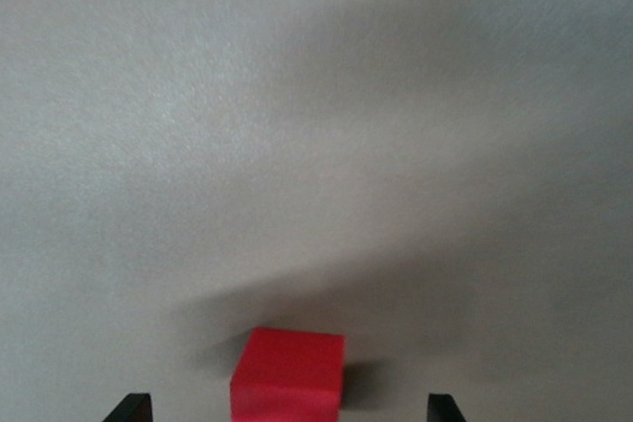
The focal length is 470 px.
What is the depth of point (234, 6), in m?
0.14
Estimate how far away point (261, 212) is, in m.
0.16
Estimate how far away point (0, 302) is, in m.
0.18
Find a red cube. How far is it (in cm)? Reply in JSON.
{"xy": [288, 375], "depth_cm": 14.9}
